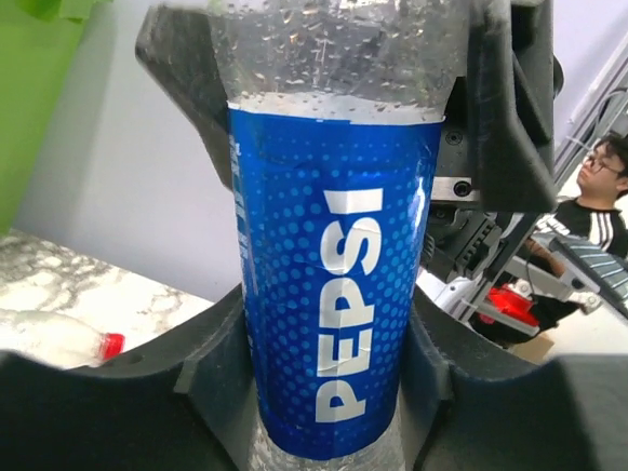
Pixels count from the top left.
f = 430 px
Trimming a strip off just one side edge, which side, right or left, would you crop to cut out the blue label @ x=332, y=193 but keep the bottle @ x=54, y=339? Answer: right
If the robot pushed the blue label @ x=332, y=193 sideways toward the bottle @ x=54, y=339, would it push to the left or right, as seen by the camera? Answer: left
